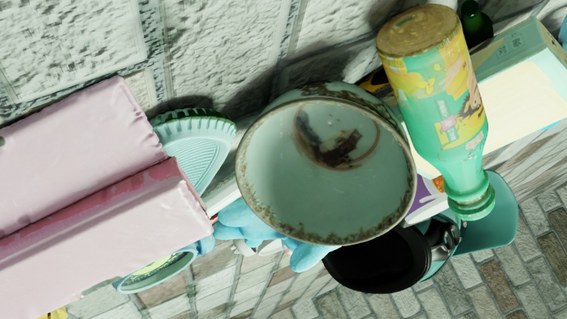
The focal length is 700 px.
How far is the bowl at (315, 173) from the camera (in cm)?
63.2
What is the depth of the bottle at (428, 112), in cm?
60.7
